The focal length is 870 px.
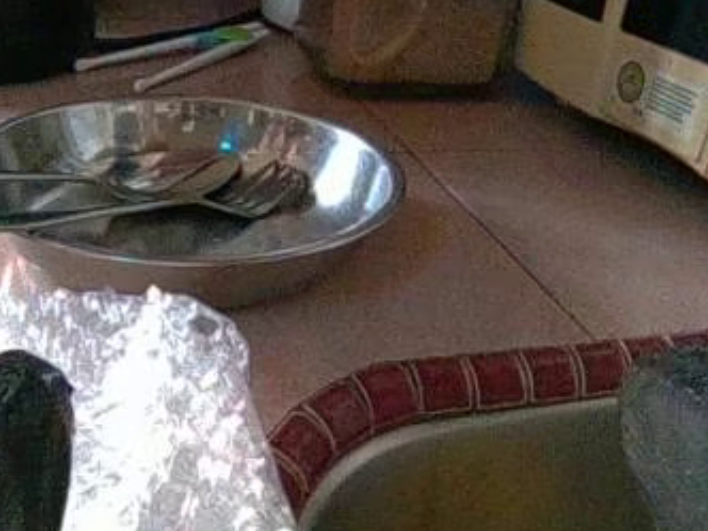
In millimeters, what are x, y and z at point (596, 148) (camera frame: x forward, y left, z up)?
(466, -127, 61)

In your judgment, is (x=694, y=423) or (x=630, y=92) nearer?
(x=694, y=423)

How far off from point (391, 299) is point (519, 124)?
0.216 m

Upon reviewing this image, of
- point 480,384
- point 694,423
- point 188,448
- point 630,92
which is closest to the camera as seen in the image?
point 694,423

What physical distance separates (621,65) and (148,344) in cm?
30.3

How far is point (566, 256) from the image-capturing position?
1.157ft

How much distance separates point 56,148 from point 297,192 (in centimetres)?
10.2

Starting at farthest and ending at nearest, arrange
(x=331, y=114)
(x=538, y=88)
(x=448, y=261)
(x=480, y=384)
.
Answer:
(x=538, y=88) → (x=331, y=114) → (x=448, y=261) → (x=480, y=384)

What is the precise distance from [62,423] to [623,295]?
0.889 ft

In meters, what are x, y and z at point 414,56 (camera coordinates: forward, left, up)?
(0.498, -0.033, 0.117)

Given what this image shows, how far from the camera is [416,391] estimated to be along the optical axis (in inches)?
10.48

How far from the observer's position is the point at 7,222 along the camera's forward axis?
291mm

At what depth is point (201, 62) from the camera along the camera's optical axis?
530mm

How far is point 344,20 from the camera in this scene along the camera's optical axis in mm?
493

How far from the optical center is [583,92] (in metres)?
0.459

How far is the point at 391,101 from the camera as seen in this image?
1.669 feet

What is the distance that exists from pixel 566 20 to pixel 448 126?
8.2cm

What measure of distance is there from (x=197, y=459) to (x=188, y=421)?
0.015 m

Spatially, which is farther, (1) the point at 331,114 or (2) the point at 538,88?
(2) the point at 538,88

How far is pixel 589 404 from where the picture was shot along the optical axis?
28.5 cm

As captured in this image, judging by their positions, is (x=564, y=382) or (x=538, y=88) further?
(x=538, y=88)

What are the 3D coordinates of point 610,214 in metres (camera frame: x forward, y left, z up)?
(0.392, -0.114, 0.022)

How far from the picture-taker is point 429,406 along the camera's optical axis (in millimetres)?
266
